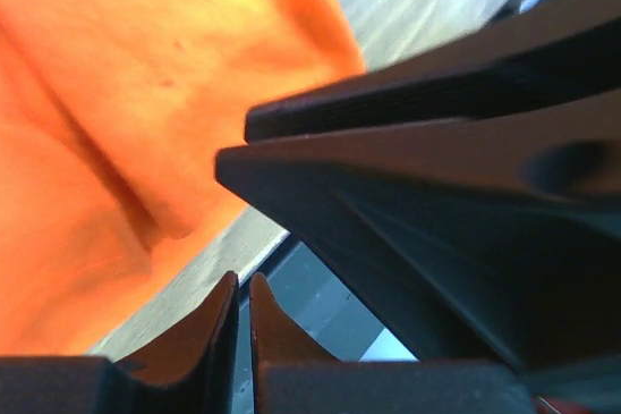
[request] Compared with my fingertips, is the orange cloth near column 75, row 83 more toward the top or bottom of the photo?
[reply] The orange cloth near column 75, row 83 is nearer the top of the photo than the fingertips.
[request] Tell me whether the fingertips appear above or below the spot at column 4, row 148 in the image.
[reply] The fingertips appear below the spot at column 4, row 148 in the image.
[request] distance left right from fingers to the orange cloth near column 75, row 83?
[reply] In the left-right direction, the orange cloth near column 75, row 83 is displaced from the claw by 5.1 centimetres to the left.
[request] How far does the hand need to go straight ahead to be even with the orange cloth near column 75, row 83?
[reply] Depth-wise, along the approach, the orange cloth near column 75, row 83 lies in front of the fingers by 3.9 centimetres.
